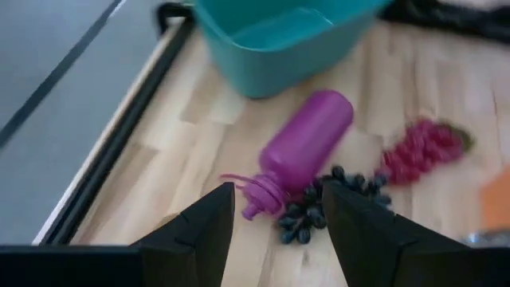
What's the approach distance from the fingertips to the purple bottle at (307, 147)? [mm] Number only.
189
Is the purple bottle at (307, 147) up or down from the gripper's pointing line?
down
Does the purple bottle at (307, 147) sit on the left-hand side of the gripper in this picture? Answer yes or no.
No
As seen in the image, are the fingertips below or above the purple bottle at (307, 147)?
Below
